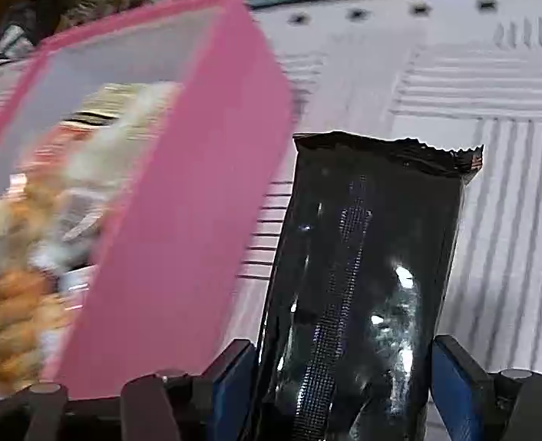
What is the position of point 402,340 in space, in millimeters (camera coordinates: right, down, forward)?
(31, 28, 130)

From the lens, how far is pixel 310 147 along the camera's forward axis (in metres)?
0.153

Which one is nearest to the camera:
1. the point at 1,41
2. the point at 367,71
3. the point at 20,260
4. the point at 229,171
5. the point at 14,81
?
the point at 20,260

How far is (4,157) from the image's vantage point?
1.367 ft

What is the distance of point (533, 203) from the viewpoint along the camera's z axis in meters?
0.281

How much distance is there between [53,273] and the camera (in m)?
0.274

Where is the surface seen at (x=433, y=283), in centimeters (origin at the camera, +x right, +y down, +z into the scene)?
(3.9, 1.5, 13.5)

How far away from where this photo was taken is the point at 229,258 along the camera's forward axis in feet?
1.120

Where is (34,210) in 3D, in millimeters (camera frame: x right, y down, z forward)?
(-133, -5, 301)

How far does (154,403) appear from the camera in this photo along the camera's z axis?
0.088 metres

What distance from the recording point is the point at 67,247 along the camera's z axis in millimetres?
278

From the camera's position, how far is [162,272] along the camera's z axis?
288 mm

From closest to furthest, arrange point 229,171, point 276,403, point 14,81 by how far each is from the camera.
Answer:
point 276,403 → point 229,171 → point 14,81

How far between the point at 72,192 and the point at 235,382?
20.8cm

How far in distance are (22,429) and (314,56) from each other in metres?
0.405

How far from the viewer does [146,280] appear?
278 millimetres

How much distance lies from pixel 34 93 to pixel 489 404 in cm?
43.6

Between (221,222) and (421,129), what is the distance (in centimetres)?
13.6

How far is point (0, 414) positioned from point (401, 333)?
0.299 feet

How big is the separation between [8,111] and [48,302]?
0.751 ft

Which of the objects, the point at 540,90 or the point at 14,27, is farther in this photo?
the point at 14,27

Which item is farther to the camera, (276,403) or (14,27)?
(14,27)

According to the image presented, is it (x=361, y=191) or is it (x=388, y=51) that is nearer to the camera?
(x=361, y=191)
